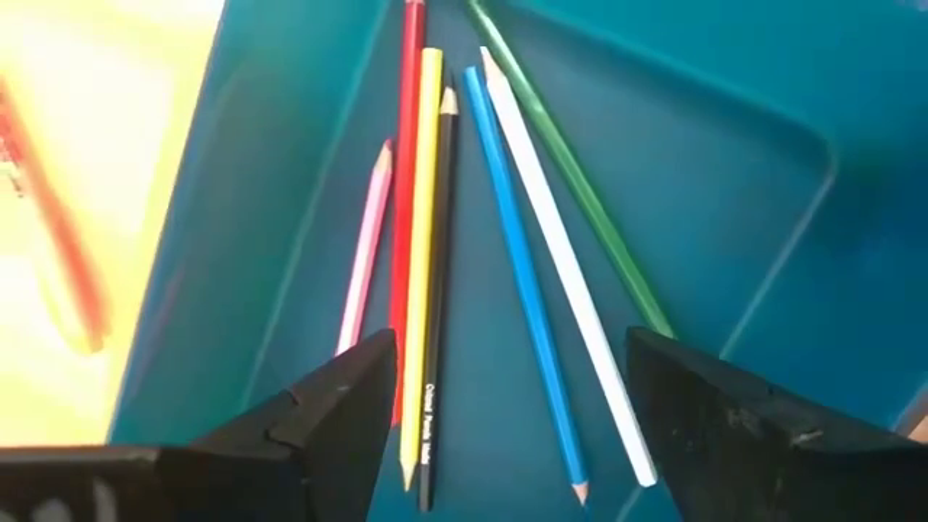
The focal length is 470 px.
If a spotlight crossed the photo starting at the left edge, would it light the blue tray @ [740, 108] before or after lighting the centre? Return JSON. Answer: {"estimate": "after"}
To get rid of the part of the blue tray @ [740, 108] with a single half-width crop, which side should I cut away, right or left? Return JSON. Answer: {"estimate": "right"}
